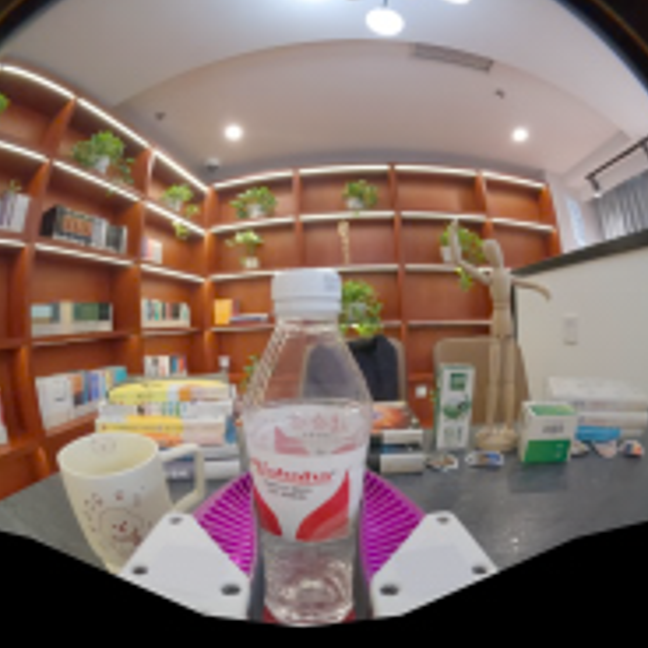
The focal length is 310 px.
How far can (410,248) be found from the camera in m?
2.426

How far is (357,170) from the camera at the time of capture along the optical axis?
92.96 inches

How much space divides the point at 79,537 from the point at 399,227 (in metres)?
2.503

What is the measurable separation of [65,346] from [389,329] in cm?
229.3

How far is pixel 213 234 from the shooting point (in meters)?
2.505

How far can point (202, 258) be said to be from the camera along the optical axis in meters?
2.451

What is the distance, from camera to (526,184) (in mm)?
2178

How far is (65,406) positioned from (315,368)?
1.609 m

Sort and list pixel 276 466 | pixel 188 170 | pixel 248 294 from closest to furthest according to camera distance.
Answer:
pixel 276 466, pixel 188 170, pixel 248 294

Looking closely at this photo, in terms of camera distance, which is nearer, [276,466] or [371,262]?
[276,466]

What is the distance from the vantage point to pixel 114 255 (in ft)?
4.517

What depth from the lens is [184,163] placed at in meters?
2.216

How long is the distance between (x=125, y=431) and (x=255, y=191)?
94.05 inches

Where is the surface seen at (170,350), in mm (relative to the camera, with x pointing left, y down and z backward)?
(1223, 196, -2250)

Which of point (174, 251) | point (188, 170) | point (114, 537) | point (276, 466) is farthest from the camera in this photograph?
point (174, 251)

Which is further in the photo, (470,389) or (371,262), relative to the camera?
(371,262)

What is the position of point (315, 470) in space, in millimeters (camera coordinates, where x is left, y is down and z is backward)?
(3, 50, -97)

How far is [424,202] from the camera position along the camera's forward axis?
2415 mm

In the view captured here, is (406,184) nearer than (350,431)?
No

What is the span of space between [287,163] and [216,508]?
9.118 feet

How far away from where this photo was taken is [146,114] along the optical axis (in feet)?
4.719

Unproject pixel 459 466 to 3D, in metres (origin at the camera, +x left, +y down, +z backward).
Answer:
(-0.193, 0.193, -0.366)

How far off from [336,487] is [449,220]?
105.25 inches
